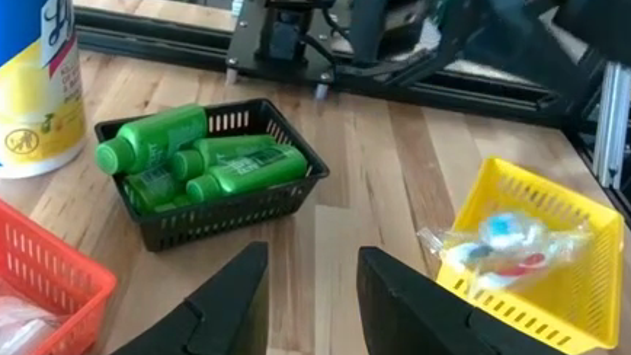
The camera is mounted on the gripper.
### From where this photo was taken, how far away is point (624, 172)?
Roughly 65.0 cm.

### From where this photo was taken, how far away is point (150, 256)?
Roughly 33.7 cm.

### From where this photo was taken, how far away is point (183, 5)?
Roughly 66.1 cm.

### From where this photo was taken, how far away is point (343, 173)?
Roughly 46.0 cm.

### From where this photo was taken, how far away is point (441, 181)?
Roughly 48.4 cm.

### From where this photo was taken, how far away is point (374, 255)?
Roughly 10.0 cm.

